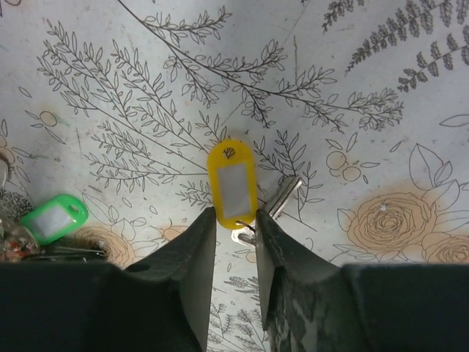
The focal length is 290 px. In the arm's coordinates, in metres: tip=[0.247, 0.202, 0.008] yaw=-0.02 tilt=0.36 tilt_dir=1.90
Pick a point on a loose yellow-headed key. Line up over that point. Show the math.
Loose yellow-headed key: pixel (231, 183)
Going straight down, the gripper lands at: (235, 215)
Error right in the image: about -0.001 m
Error up in the image: about 0.019 m
Image right, in the arm's axes = (cos(yaw), sin(yaw)) = (cos(-0.02), sin(-0.02)) = (1.000, -0.020)
Image up, in the arm's axes = (-sin(yaw), cos(yaw)) = (0.020, 1.000)
Move = error right * image right + error up * image up = -0.001 * (1.000, -0.020) + 0.019 * (0.020, 1.000) = (-0.001, 0.019) m
Target = tip + move = (0.247, 0.202) + (-0.001, 0.019) = (0.246, 0.221) m
Distance to move = sqrt((-0.001)^2 + 0.019^2) = 0.019 m
Already lined up (within 0.02 m)? 0.019 < 0.02, so yes
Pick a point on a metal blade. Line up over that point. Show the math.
Metal blade: pixel (283, 196)
Going straight down, the gripper lands at: (235, 215)
Error right in the image: about 0.024 m
Error up in the image: about 0.010 m
Image right, in the arm's axes = (cos(yaw), sin(yaw)) = (cos(-0.02), sin(-0.02)) = (1.000, -0.020)
Image up, in the arm's axes = (-sin(yaw), cos(yaw)) = (0.020, 1.000)
Move = error right * image right + error up * image up = 0.024 * (1.000, -0.020) + 0.010 * (0.020, 1.000) = (0.024, 0.010) m
Target = tip + move = (0.247, 0.202) + (0.024, 0.010) = (0.271, 0.212) m
Distance to move = sqrt(0.024^2 + 0.010^2) = 0.026 m
Already lined up (within 0.02 m)? 0.026 >= 0.02, so no
